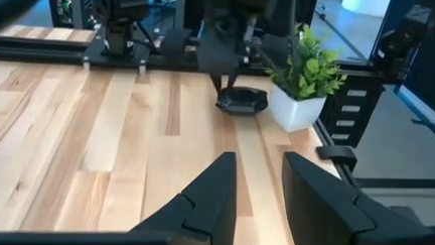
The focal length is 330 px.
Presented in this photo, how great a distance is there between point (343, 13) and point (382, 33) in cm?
99.5

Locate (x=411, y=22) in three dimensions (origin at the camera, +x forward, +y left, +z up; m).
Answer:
(0.648, -0.402, 0.207)

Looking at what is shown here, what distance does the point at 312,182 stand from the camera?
8.1 cm

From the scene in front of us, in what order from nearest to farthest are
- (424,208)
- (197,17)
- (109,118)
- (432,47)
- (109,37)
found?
(109,118), (109,37), (424,208), (197,17), (432,47)

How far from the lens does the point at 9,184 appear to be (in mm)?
398

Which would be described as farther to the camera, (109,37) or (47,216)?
(109,37)

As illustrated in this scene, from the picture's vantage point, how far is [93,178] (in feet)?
1.376

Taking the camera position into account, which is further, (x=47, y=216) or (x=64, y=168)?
(x=64, y=168)

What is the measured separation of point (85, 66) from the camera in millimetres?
639

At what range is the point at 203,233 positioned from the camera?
0.191ft

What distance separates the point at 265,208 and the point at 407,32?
51.5 centimetres

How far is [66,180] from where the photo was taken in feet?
1.346

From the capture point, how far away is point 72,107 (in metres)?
0.536

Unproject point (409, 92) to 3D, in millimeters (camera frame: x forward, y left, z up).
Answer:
(2552, -1551, 244)

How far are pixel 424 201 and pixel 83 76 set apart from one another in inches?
69.66

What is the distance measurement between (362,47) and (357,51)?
11.6 cm

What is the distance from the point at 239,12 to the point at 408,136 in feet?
7.064

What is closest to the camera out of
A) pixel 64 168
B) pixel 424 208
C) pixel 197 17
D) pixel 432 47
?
pixel 64 168

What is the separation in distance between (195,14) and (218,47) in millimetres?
1768

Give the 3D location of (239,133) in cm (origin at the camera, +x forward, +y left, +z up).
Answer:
(52.7, -3.5, -1.8)

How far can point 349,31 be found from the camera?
3.315 metres

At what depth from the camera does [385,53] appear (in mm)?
714

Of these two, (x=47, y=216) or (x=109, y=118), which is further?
(x=109, y=118)
